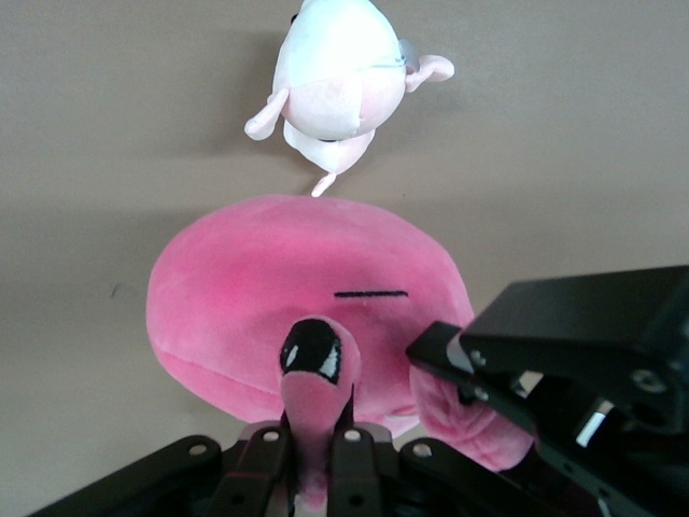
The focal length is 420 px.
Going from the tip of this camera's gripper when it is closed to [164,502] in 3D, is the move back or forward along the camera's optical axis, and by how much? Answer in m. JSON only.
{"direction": "back", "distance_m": 0.066}

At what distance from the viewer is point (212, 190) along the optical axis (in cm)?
44.3

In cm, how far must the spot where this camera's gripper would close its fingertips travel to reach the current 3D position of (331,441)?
4.4

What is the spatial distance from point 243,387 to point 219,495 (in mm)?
111

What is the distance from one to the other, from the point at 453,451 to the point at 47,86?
0.464m

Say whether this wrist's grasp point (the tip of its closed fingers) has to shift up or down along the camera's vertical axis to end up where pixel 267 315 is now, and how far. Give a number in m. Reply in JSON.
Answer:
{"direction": "up", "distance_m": 0.038}

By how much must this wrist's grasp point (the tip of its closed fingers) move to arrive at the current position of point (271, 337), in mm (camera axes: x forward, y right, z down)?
(28, -25, -28)

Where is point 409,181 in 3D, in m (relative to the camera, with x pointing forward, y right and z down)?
(0.483, 0.071, -0.095)

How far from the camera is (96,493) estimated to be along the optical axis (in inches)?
3.74

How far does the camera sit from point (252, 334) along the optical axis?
0.194 meters

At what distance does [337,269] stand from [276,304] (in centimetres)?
3.3

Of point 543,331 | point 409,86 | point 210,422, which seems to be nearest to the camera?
point 543,331

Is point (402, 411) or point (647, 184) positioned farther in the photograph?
point (647, 184)

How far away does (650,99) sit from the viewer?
0.513 meters

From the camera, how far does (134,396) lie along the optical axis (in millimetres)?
500

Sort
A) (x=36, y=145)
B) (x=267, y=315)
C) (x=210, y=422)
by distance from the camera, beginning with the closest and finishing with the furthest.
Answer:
(x=267, y=315) → (x=36, y=145) → (x=210, y=422)

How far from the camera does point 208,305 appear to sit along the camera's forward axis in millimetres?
200

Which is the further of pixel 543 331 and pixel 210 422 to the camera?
pixel 210 422

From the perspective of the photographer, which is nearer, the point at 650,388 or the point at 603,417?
the point at 650,388

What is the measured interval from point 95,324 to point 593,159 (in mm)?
629

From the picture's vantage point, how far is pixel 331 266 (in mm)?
197

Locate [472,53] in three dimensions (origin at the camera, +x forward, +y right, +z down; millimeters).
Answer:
(452, 135, -229)

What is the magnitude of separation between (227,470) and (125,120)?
400 mm

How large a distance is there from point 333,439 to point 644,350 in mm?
86

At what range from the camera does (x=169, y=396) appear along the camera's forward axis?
0.509m

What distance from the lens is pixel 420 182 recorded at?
48.6 cm

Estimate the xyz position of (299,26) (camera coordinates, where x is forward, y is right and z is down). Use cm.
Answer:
(28.7, -3.3, -16.4)
